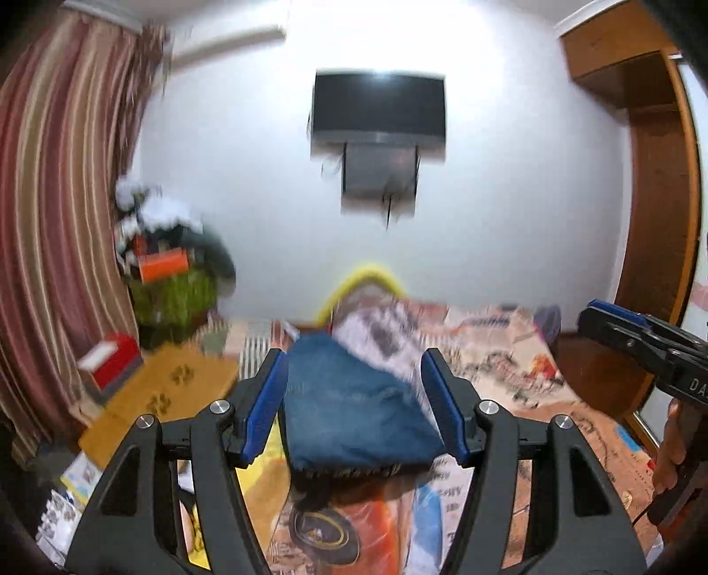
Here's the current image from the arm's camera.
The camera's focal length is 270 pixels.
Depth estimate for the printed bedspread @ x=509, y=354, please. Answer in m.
0.76 m
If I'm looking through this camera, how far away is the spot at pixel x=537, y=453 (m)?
0.06 m
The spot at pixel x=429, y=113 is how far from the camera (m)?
1.24 m
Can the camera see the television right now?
yes
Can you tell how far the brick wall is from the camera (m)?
can't see any brick wall
